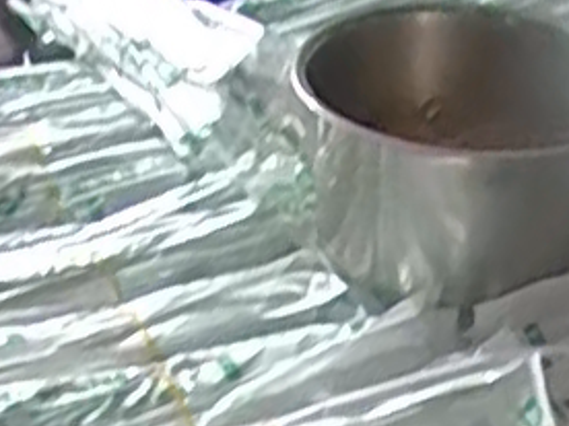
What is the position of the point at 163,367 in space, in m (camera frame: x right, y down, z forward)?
(-0.043, 0.055, 0.421)

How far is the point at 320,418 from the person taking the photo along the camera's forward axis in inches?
15.59

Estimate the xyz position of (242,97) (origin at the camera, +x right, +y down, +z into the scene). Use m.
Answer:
(-0.019, -0.053, 0.546)

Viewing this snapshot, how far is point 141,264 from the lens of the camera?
485 mm

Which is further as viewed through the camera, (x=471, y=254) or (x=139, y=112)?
(x=139, y=112)

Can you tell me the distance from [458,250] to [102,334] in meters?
0.138

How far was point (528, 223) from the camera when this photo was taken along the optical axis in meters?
0.451

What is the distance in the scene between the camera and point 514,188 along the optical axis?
443 mm

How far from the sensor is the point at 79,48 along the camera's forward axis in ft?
2.223

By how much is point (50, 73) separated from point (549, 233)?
339 millimetres

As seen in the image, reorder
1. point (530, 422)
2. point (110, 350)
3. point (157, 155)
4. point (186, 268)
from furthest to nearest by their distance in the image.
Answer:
point (157, 155)
point (186, 268)
point (110, 350)
point (530, 422)

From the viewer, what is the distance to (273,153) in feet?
1.719

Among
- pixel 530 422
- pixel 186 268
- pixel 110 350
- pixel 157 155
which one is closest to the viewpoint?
pixel 530 422

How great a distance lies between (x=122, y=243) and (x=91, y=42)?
0.689 ft

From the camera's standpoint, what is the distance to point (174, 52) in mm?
603

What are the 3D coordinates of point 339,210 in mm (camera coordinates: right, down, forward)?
(22, -1, 476)

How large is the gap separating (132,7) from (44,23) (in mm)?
106

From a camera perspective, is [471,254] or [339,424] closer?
[339,424]

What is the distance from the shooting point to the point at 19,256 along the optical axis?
0.490 metres

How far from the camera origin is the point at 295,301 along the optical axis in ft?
1.519

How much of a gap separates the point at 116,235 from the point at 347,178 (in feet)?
0.338

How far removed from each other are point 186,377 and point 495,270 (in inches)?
4.94

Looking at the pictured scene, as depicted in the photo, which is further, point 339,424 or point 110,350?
point 110,350
